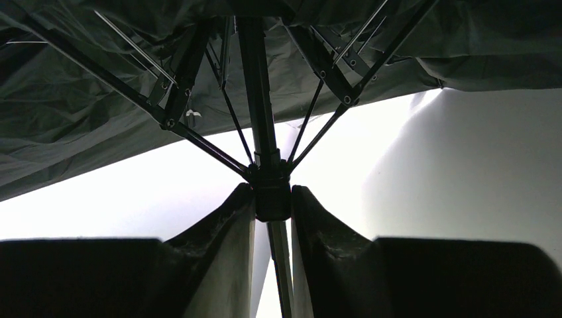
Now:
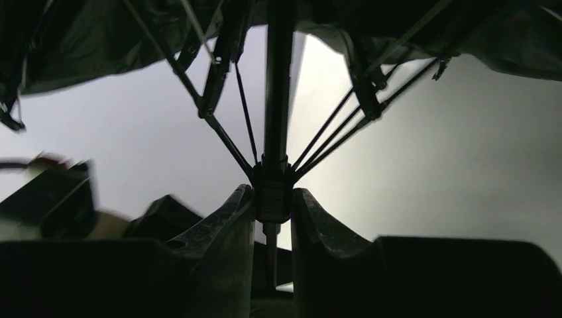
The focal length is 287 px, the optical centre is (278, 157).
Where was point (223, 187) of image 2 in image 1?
hidden
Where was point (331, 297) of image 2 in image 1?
on the gripper
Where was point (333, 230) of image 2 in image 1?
on the gripper
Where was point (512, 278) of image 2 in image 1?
on the gripper
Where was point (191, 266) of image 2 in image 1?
on the gripper
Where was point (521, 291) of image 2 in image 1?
on the gripper
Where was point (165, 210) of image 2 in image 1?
moved
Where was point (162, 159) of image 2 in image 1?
hidden
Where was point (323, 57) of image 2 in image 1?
[314, 157]
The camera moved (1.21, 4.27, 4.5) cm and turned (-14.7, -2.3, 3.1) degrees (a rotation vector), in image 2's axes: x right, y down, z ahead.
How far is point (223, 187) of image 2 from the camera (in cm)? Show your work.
Same point in image 1: hidden, so can't triangulate
Depth ≈ 75.5 cm
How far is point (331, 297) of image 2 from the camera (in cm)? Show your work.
Same point in image 1: it moves with the camera, so can't triangulate
Depth ≈ 5.8 cm
